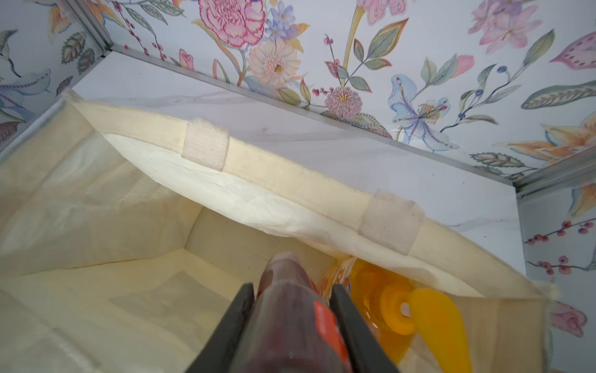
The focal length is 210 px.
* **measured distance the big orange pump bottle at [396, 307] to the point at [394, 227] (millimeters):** 65
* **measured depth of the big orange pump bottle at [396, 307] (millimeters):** 166
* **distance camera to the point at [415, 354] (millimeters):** 189
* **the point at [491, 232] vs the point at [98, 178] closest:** point at [98, 178]
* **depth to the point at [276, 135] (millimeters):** 500
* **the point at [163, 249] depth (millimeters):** 329
